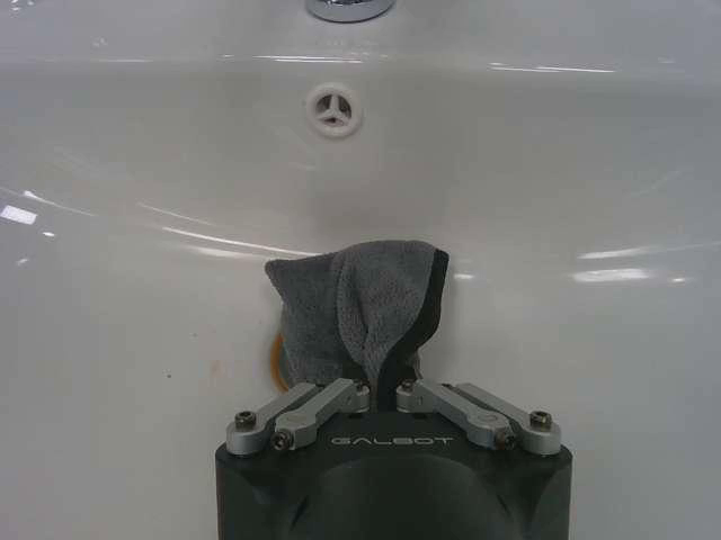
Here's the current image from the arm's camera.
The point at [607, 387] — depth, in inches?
8.5 in

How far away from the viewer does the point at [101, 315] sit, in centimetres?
26.9 cm

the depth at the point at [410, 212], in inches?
9.7 in

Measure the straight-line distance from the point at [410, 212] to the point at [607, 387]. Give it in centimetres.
13.5 cm

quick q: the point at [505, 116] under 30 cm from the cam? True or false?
true

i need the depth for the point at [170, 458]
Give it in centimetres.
22.6 cm

